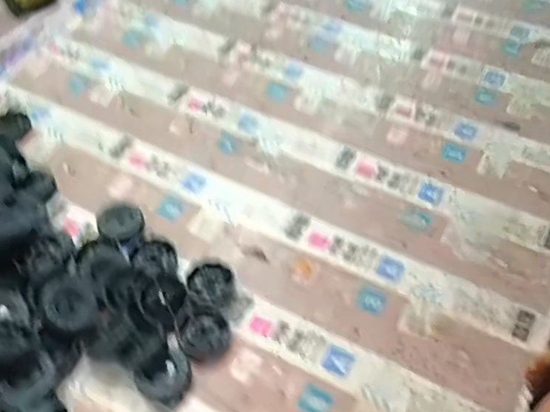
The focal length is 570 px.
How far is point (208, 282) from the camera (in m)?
0.434
